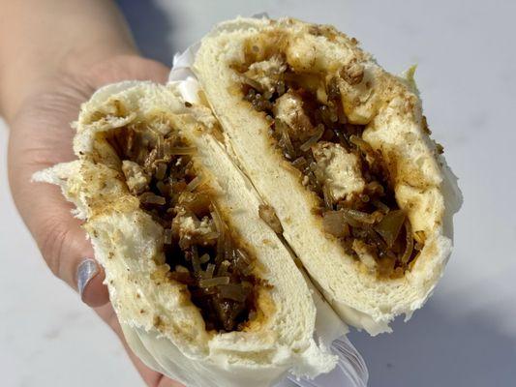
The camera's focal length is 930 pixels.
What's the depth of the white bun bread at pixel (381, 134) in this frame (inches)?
That's 11.0 in.
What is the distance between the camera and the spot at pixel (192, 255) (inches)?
10.4 in, roughly.
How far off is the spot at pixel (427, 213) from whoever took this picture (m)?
About 0.266 m.
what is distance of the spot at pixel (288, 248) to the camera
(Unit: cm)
27.8 cm or so.
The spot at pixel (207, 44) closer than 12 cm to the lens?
No.
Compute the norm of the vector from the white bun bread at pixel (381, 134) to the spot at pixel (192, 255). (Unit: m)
Straight line: 0.068 m.
